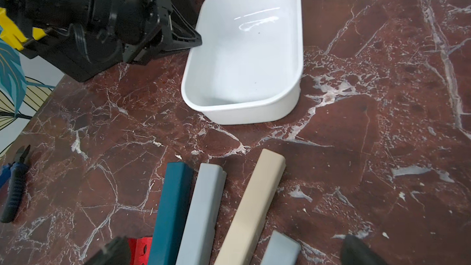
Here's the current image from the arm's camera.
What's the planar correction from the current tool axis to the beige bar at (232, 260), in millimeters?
2 millimeters to the left, 125 millimeters down
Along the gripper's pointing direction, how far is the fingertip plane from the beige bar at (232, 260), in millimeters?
77 millimeters
